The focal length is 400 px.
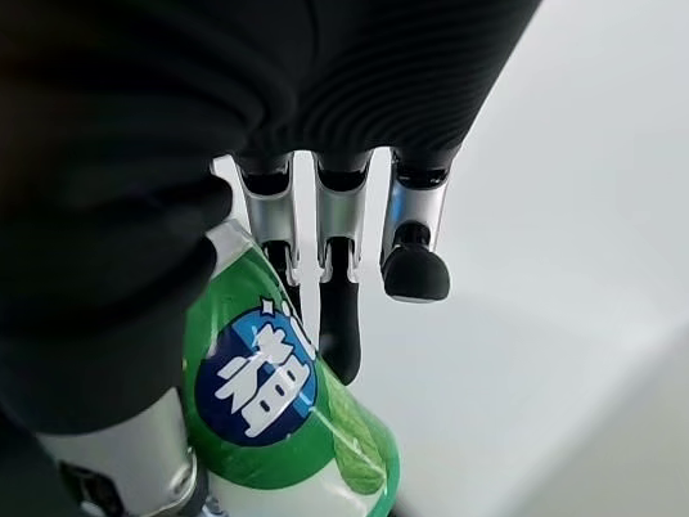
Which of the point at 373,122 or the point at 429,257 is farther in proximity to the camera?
the point at 429,257

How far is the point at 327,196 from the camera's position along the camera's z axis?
15.2cm

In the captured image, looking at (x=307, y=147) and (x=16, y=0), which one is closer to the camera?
(x=16, y=0)

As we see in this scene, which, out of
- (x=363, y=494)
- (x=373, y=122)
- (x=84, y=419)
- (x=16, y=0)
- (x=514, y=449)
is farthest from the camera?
(x=514, y=449)

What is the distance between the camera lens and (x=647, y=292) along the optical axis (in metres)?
0.699

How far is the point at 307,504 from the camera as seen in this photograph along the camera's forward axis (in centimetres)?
10.0

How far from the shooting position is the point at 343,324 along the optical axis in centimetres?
17.6

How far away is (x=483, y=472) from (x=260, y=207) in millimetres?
635

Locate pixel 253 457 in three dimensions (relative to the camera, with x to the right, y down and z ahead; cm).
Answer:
(-2.2, 4.8, 9.3)

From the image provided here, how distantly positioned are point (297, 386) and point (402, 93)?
70 millimetres

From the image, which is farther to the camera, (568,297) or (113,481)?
(568,297)

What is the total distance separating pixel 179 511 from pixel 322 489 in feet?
0.122

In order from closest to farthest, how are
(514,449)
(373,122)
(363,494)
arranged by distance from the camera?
1. (373,122)
2. (363,494)
3. (514,449)

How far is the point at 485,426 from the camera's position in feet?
2.110

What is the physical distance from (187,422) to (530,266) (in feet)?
2.313

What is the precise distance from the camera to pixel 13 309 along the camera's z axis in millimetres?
48

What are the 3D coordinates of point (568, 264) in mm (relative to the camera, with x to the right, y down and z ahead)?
(375, 12, 705)

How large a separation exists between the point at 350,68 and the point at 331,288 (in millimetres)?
113

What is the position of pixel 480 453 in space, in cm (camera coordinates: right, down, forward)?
(21.4, 30.9, 63.1)

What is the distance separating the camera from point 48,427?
58mm

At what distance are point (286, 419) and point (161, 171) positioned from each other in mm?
68

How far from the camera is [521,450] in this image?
0.634 metres

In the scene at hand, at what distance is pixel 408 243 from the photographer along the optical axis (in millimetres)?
139
